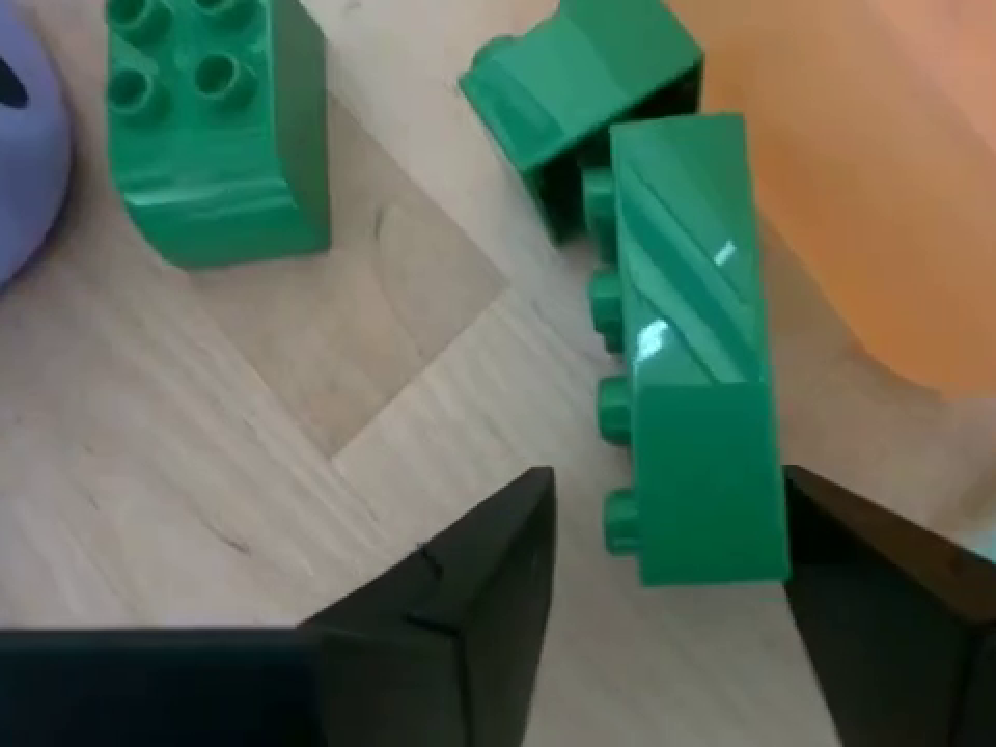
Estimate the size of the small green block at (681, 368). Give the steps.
Physical size ≈ 5.8 cm
Edges: (660, 120), (700, 581)
Size in the image = √((700 - 660)² + (581 - 120)²) = 463 px
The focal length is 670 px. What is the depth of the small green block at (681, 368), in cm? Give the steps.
Depth = focal length × physical size / size in the image = 670 × 5.8 / 463 = 8.4 cm
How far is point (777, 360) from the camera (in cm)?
11.7
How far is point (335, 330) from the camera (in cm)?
12.7
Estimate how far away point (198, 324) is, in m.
0.130
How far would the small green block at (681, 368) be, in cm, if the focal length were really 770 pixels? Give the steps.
Depth = focal length × physical size / size in the image = 770 × 5.8 / 463 = 9.6 cm
